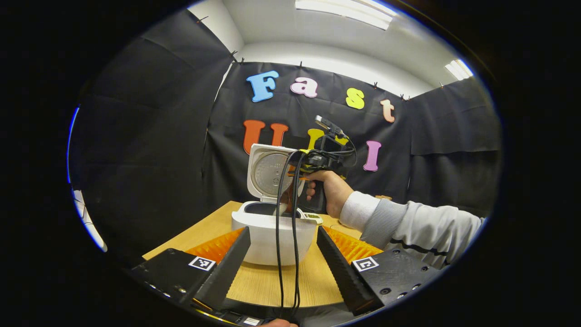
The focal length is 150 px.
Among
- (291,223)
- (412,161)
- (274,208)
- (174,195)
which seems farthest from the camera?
(412,161)

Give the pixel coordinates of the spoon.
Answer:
[285, 202]

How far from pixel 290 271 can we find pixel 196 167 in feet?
2.841

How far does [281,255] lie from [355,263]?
29.1 centimetres

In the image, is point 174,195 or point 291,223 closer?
point 291,223

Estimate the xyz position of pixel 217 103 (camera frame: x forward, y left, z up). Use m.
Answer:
(0.873, 0.533, 0.522)

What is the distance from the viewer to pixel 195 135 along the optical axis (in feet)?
2.512

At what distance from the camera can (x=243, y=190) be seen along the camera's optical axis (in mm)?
952

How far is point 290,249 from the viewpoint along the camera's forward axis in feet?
0.952

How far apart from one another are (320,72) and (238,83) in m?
0.685

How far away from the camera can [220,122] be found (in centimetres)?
89.2

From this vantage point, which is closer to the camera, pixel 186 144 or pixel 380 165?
pixel 186 144

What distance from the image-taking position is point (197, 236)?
1.153 ft

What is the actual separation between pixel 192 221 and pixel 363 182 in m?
1.312

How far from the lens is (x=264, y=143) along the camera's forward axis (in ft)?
3.167

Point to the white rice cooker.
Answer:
(272, 236)

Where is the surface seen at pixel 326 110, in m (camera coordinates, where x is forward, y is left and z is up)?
(0.984, -0.269, 0.473)

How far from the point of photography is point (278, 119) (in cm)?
96.4

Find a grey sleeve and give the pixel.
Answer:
(422, 227)

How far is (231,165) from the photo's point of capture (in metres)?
0.921
